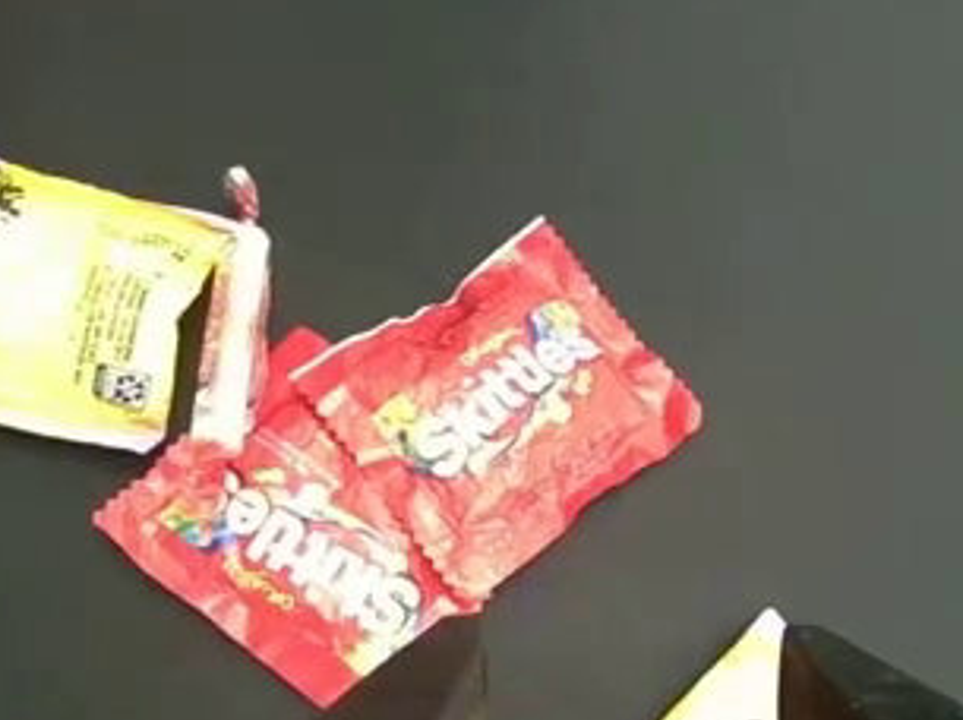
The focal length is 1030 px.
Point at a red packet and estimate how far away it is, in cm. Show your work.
Position in the image: (500, 390)
Edges: (430, 306), (582, 504)
Size in the image = √((582 - 430)² + (504 - 306)²) = 250 px
Real size ≈ 6.5 cm
Distance = focal length × real size / size in the image = 1030 × 6.5 / 250 = 26.8 cm
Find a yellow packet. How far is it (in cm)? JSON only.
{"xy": [58, 270], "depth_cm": 24.4}
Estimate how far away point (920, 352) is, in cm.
28.9
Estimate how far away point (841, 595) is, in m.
0.263
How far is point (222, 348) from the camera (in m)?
0.247
